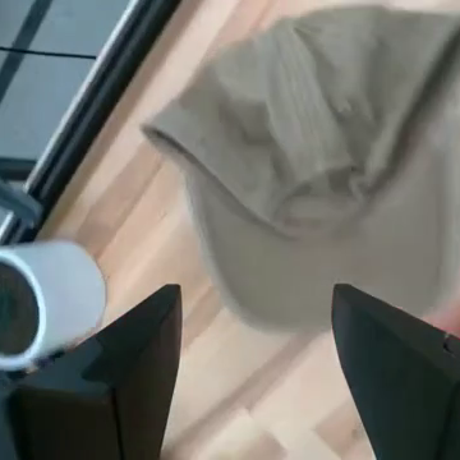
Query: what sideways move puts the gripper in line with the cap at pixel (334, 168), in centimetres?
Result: Right 6.2 centimetres.
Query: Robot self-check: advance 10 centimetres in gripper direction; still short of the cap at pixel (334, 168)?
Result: Yes.
